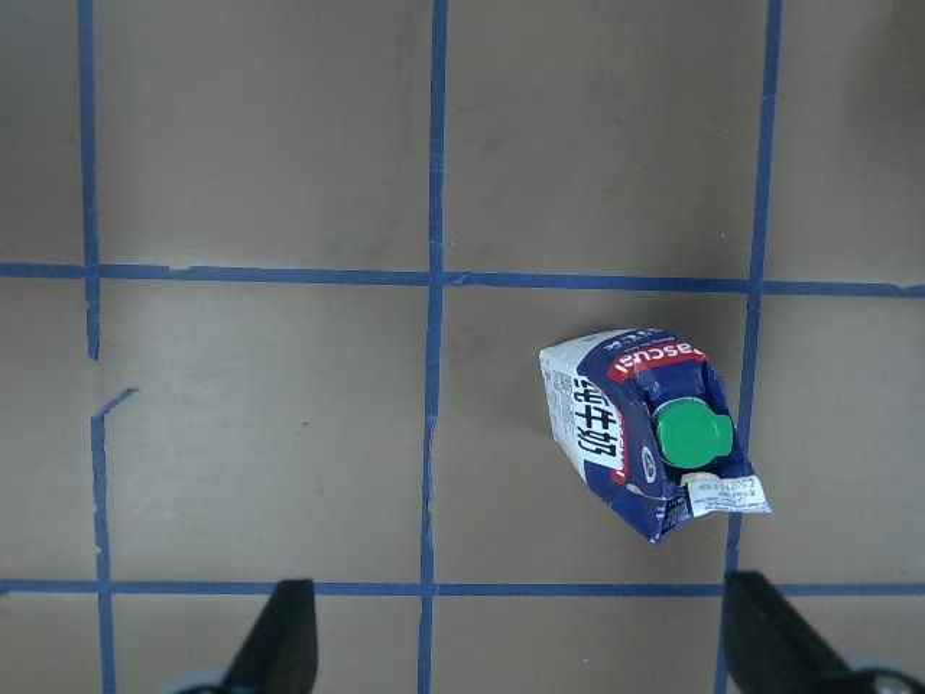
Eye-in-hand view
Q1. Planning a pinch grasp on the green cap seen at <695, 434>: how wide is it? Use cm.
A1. about 3.5 cm

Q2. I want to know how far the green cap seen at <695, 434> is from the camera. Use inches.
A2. about 12.2 in

